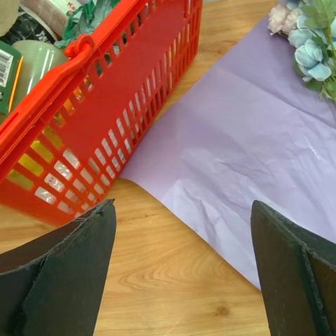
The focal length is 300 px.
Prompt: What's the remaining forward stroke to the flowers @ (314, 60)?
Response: 0.338 m.

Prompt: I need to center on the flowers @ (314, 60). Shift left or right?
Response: Right.

